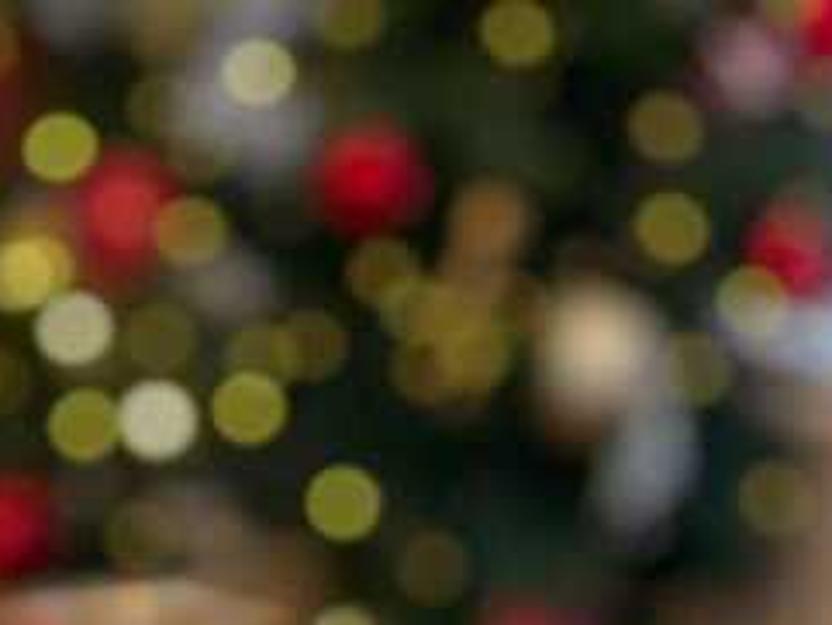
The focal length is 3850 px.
Q: Tell me if the gold ornament seen at x=595, y=357 is nearer to the camera than 1 m.
A: no
Q: Estimate depth: the surface at x=464, y=540.
A: around 2.15 m
Q: Depth to the surface at x=132, y=388, please.
A: around 2.14 m
Q: the depth at the surface at x=664, y=53?
A: around 2.06 m
